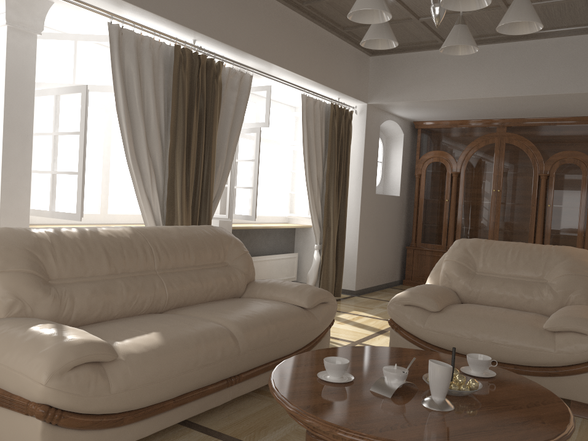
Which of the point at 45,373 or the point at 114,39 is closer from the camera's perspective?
the point at 45,373

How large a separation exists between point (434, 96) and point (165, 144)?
329 cm

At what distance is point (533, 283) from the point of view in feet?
12.1

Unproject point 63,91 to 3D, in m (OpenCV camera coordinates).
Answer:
(-1.59, -0.89, 3.75)

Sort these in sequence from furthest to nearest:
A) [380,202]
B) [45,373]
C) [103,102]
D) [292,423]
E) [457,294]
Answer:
[380,202]
[103,102]
[457,294]
[292,423]
[45,373]

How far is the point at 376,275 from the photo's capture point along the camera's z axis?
7.06 meters

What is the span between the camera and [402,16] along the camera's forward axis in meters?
5.19

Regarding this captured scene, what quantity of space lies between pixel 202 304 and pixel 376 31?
1811 millimetres

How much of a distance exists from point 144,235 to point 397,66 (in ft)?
13.8

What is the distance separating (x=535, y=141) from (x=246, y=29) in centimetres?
417

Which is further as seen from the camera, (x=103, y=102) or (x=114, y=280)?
(x=103, y=102)

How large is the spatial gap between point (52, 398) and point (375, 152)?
5456 millimetres

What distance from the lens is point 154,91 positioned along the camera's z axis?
3.90 m

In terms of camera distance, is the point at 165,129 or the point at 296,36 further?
the point at 296,36

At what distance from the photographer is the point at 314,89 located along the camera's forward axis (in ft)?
19.2

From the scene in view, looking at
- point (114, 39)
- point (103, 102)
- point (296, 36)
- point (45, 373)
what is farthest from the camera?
point (296, 36)

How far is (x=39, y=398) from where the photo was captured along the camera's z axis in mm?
1844

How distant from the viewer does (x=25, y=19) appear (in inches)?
135

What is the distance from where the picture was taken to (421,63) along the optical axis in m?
6.13

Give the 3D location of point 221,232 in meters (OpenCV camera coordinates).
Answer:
(-0.49, 0.08, 3.67)

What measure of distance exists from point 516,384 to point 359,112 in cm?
469

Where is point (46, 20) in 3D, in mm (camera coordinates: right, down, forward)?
(-1798, -1452, 3938)

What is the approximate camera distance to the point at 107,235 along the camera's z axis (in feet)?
9.47
